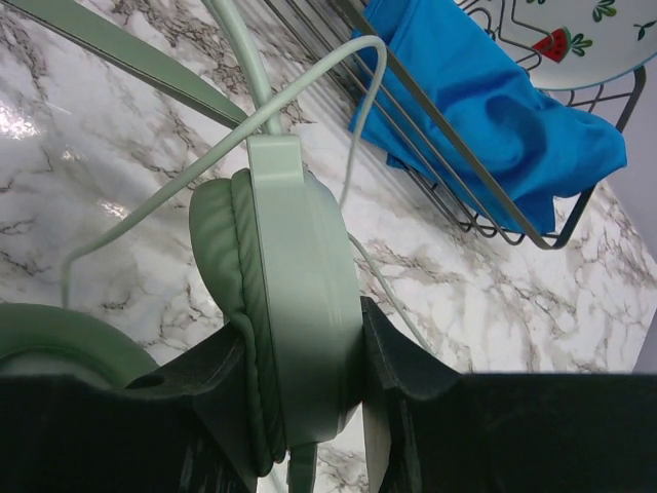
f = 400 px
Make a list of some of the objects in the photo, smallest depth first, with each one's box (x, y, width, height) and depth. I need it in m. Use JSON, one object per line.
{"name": "blue cloth", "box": [362, 0, 264, 233], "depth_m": 0.311}
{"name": "metal wire dish rack", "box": [264, 0, 382, 250], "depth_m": 0.358}
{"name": "white plate", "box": [467, 0, 190, 90], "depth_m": 0.393}

